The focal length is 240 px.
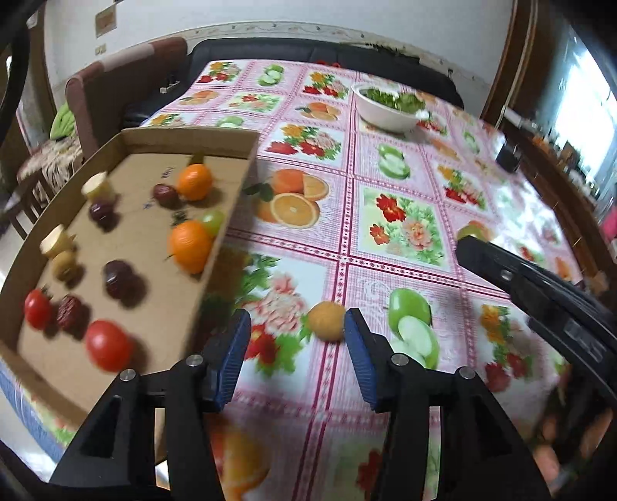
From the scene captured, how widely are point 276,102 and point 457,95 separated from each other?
1.501 meters

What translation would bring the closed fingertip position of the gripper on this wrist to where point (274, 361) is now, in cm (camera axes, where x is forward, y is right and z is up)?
(0.7, -1.4, -3.3)

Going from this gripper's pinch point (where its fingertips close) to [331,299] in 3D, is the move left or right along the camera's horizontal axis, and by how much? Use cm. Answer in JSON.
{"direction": "right", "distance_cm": 2.5}

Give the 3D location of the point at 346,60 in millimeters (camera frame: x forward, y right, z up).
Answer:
(1042, 293, 1138)

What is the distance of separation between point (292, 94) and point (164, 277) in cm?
42.7

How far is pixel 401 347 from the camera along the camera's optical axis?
149 millimetres

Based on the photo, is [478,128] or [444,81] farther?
[444,81]

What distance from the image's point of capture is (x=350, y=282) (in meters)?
0.179

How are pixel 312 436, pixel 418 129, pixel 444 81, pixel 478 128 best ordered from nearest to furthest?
pixel 312 436, pixel 418 129, pixel 478 128, pixel 444 81

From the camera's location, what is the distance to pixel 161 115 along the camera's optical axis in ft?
1.087

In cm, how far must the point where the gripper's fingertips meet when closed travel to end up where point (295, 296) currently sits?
3.7

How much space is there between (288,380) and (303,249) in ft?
0.335

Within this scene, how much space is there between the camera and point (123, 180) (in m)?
0.216

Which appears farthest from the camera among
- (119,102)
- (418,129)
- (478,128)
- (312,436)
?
(119,102)

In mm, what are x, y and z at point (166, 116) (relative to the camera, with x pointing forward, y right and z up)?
(330, -234, 246)

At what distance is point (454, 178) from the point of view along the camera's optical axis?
0.301m

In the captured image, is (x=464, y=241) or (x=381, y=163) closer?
(x=464, y=241)

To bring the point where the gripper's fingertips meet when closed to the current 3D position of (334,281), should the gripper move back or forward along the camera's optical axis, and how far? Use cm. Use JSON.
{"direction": "forward", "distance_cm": 4.8}

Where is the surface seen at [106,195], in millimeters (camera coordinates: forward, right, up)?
(177, -192, 58)

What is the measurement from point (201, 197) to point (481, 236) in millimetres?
320

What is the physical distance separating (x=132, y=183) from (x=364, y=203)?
259 millimetres

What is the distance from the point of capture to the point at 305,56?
1.055 meters

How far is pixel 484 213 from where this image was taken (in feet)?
0.860

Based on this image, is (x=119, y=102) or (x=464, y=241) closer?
(x=464, y=241)

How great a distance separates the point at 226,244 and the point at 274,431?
14.2 cm

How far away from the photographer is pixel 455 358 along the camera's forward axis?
0.143 meters

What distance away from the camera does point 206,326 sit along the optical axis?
14.6 centimetres
